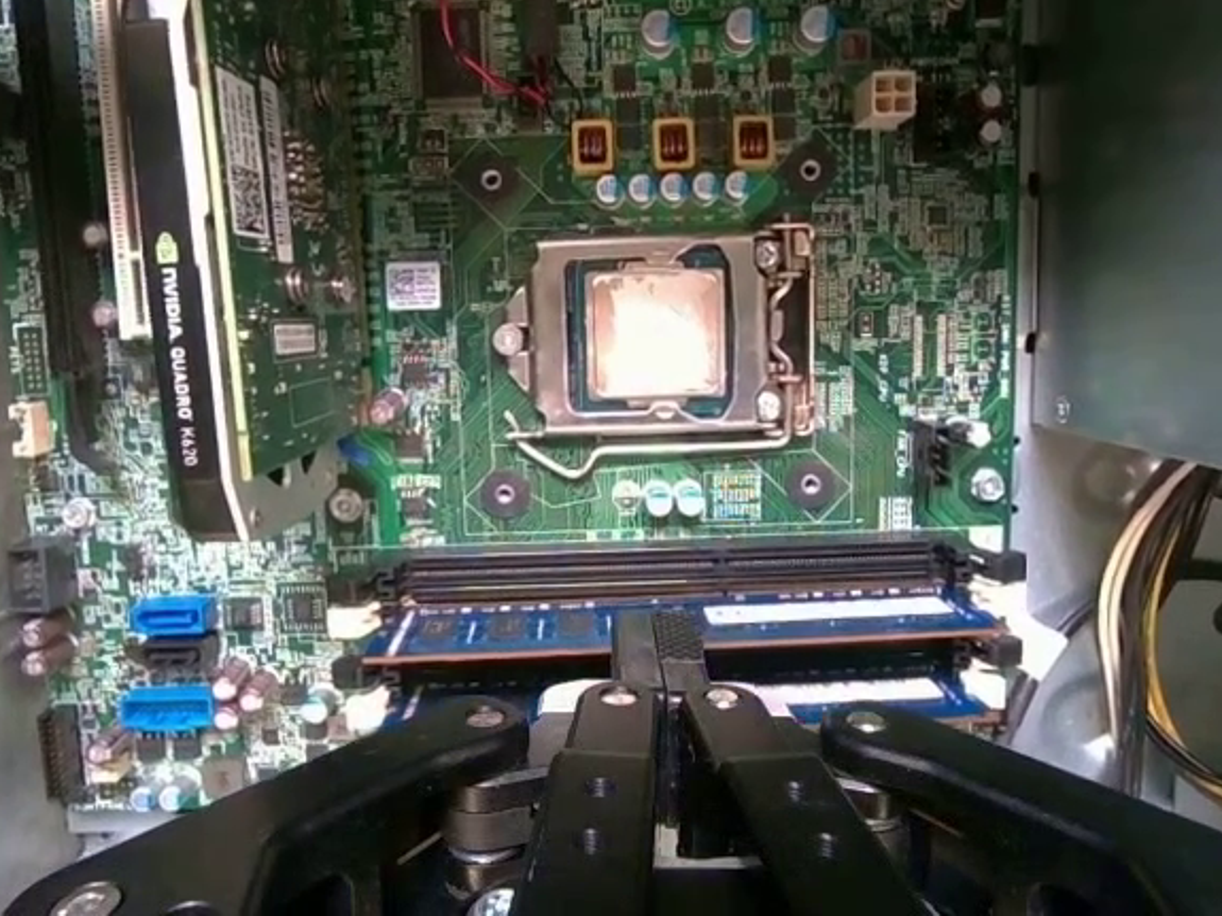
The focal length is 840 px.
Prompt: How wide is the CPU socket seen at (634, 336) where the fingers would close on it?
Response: around 47 mm

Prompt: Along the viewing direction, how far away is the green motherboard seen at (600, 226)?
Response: around 198 mm

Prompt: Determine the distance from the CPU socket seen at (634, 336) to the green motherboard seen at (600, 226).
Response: around 27 mm

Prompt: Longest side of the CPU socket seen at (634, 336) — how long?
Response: around 75 mm

